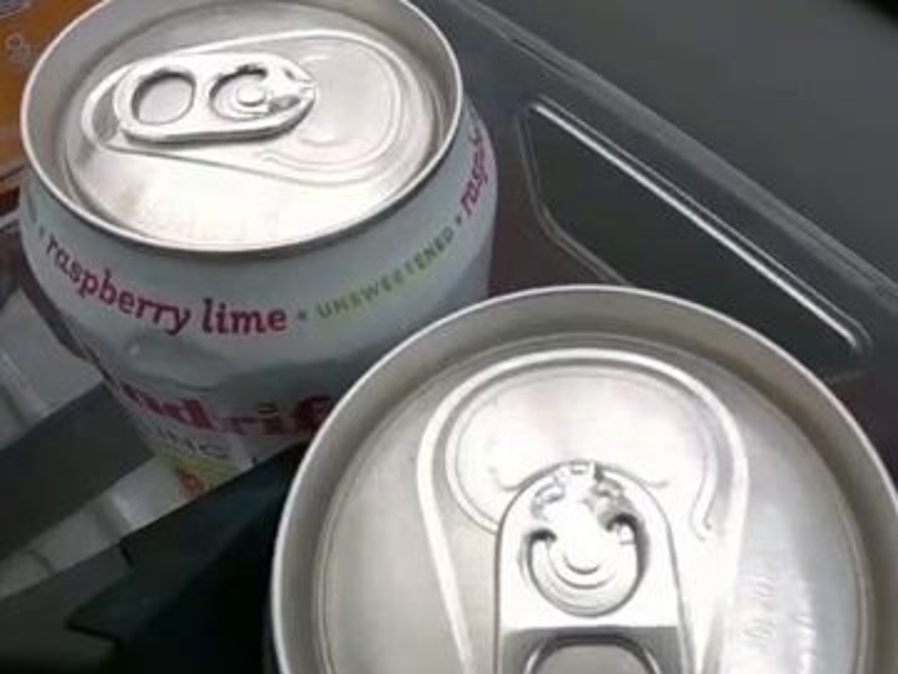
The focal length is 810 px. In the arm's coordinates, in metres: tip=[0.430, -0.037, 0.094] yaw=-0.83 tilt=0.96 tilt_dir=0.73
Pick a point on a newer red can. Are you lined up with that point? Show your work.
Newer red can: at (590, 533)
Where the gripper would land, going straight down: (577, 469)
Gap right in the image: about -0.002 m
Gap up in the image: about -0.018 m
Image right, in the arm's axes = (cos(yaw), sin(yaw)) = (cos(-0.83), sin(-0.83)) = (0.675, -0.738)
Image up, in the arm's axes = (-sin(yaw), cos(yaw)) = (0.738, 0.675)
Move = gap right * image right + gap up * image up = -0.002 * (0.675, -0.738) + (-0.018) * (0.738, 0.675) = (-0.015, -0.011) m
Goal = tip + move = (0.430, -0.037) + (-0.015, -0.011) = (0.415, -0.048) m
Length of the move = sqrt((-0.015)^2 + (-0.011)^2) = 0.019 m
Lined up (within 0.02 m)? 0.019 < 0.02, so yes
